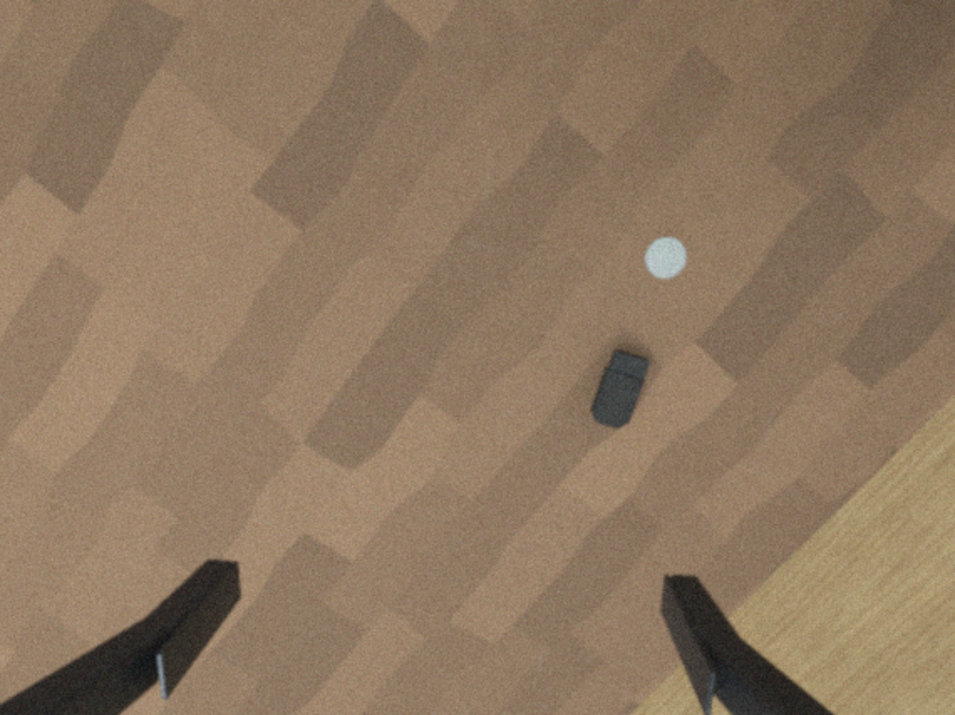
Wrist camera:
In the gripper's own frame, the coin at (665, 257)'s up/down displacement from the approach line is 7.0 cm up.
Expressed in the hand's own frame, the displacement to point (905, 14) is 24.1 cm right, 20.4 cm up and 27.2 cm forward.
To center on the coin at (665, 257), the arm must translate right.
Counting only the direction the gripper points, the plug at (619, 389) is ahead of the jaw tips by 26.2 cm.
